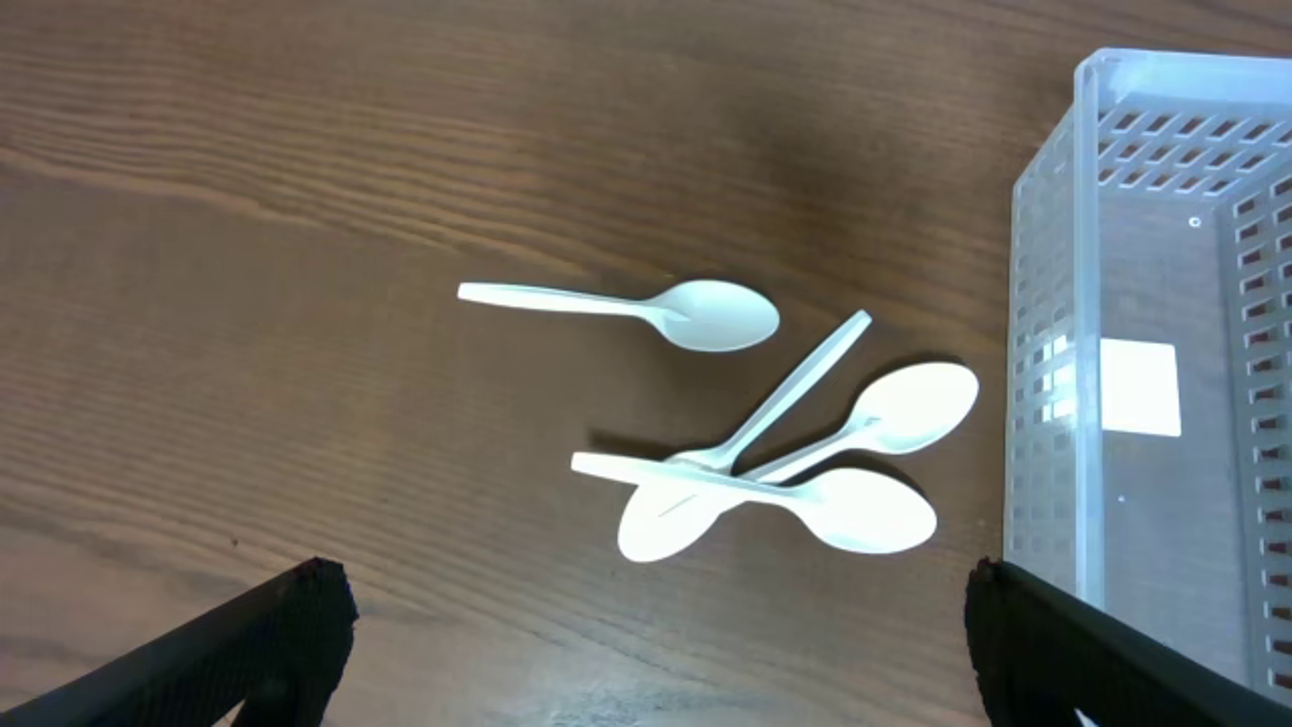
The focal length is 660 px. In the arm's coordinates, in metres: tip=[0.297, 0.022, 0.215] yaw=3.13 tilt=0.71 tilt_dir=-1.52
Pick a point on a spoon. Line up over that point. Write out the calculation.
Spoon: at (869, 515)
Spot straight below the gripper: (672, 555)
Offset right in the image ≈ 0.092 m
Offset up in the image ≈ 0.018 m
Image right, in the arm's axes = (cos(yaw), sin(yaw)) = (cos(3.13), sin(3.13)) = (-1.000, 0.012)
Image up, in the arm's axes = (-sin(yaw), cos(yaw)) = (-0.012, -1.000)
Move = offset right × image right + offset up × image up = 0.092 × (-1.000, 0.012) + 0.018 × (-0.012, -1.000) = (-0.092, -0.017) m
Target = tip + move = (0.297, 0.022) + (-0.092, -0.017) = (0.205, 0.005) m
Distance to move = √((-0.092)² + (-0.017)²) = 0.094 m
Lined up already (within 0.02 m)? 0.094 ≥ 0.02, so no
